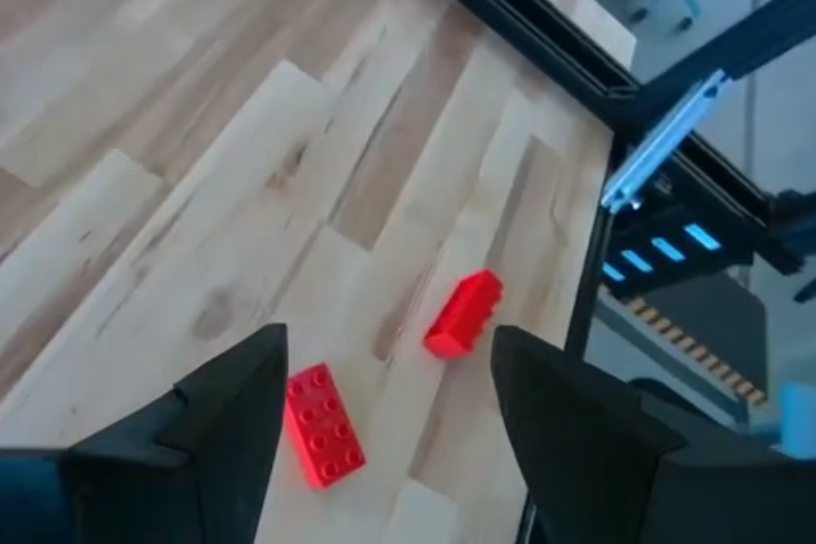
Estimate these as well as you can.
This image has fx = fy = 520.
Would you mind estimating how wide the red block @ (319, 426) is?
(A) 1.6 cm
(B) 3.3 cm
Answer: (B) 3.3 cm
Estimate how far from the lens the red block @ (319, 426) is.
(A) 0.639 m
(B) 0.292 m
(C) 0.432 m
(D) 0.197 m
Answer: (B) 0.292 m
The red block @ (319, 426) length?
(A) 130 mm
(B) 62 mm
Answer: (B) 62 mm
